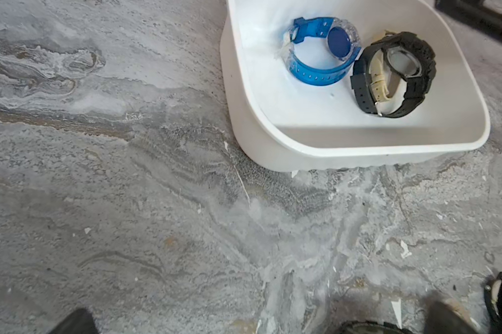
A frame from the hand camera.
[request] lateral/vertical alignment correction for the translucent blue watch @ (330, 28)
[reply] Shift 0.068 metres to the right and 0.023 metres up.
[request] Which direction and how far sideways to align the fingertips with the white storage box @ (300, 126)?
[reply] 0.035 metres to the right, roughly.
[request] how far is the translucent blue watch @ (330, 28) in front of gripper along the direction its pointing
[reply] Around 0.268 metres to go.
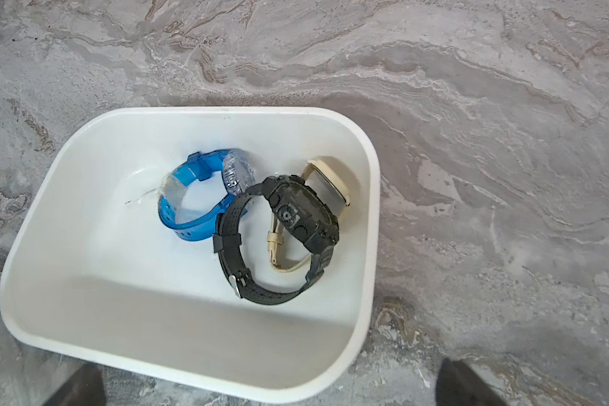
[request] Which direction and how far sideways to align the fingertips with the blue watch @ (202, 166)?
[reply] 0.062 metres to the left, roughly.
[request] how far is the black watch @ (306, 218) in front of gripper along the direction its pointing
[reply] Around 0.143 metres to go.
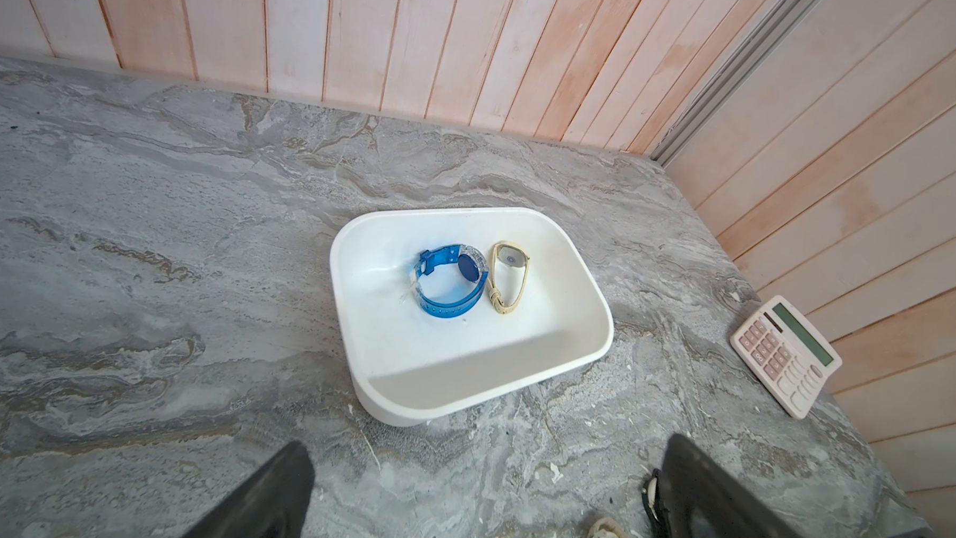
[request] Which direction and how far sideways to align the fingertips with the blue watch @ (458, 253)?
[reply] 0.028 metres to the left, roughly.
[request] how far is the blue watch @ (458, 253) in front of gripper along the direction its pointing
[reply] Around 0.254 metres to go.
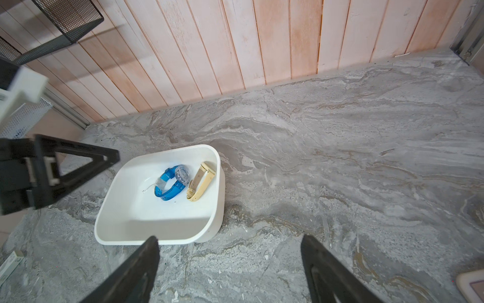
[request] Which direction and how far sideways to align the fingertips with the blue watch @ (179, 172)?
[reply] 0.113 metres to the left, roughly.
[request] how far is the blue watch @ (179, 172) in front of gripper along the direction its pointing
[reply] Around 0.234 metres to go.
